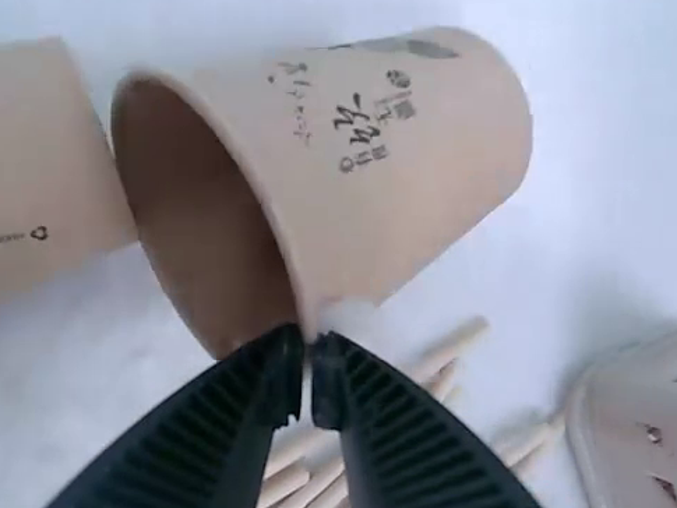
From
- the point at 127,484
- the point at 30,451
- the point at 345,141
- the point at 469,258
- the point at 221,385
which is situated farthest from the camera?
the point at 469,258

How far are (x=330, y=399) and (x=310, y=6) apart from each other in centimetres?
13.1

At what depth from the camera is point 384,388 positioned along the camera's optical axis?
0.374ft

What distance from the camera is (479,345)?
20.5 cm

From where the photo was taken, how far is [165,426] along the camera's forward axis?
0.10m

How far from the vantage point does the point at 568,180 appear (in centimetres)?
21.5

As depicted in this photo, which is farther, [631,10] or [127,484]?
[631,10]

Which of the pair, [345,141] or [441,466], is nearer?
[441,466]

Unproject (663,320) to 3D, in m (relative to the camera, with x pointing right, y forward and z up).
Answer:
(0.113, 0.219, -0.023)

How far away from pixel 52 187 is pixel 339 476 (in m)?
0.12

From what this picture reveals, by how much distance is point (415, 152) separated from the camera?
14.8 cm

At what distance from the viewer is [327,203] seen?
12.8cm

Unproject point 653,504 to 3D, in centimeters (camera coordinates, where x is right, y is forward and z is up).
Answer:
(9.2, 18.3, -7.3)

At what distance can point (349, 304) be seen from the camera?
13.5 cm

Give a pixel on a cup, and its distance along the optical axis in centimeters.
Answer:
[356,159], 13.6 centimeters

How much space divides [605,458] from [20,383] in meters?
0.18

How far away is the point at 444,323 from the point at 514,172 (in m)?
0.05

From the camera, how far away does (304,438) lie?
7.50 inches
